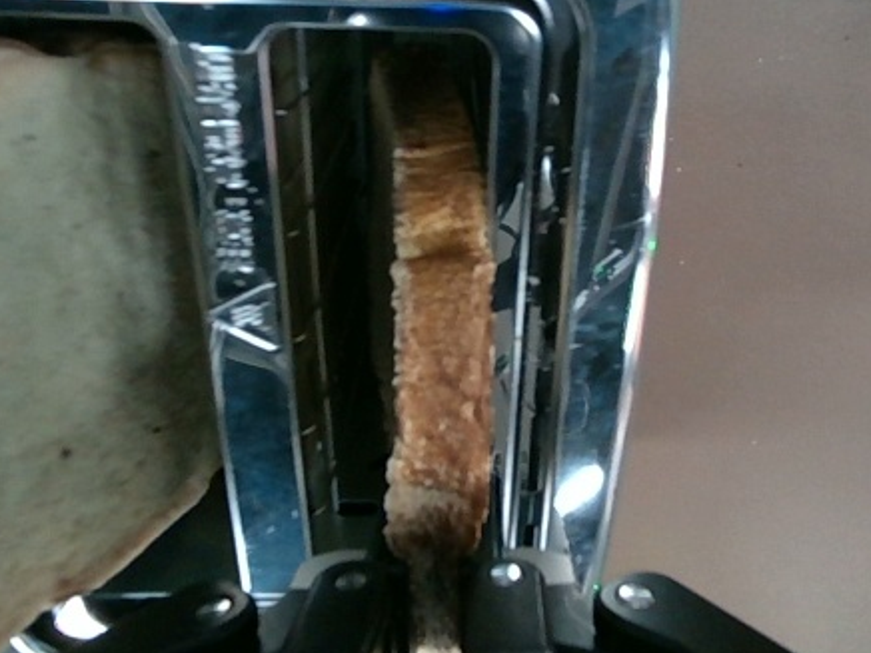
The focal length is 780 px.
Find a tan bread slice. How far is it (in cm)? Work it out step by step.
Position in the image: (34, 438)
Edge pixels: (33, 52), (33, 618)
Size in the image = 618 - 52 = 566 px
Real size ≈ 9.3 cm
Depth = focal length * real size / size in the image = 780 * 9.3 / 566 = 12.8 cm
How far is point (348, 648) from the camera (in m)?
0.096
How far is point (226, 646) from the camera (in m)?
0.106
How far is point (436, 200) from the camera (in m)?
0.129
